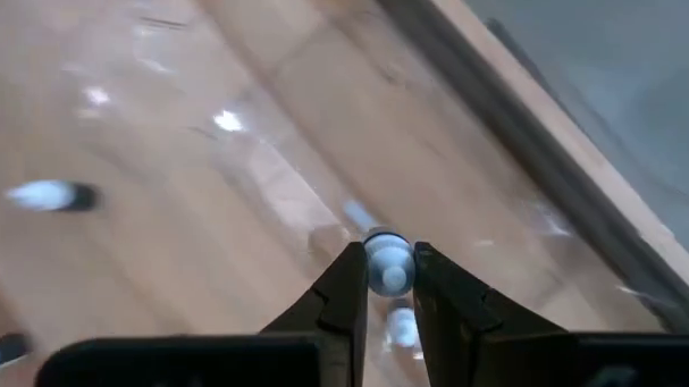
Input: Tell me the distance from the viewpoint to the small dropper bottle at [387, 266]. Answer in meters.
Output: 0.101
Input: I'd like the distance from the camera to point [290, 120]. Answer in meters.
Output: 0.242
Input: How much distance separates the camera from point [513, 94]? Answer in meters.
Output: 0.218
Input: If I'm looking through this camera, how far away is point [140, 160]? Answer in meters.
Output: 0.250
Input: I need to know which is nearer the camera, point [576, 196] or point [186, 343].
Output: point [186, 343]
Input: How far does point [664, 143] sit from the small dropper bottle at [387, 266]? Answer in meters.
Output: 0.228
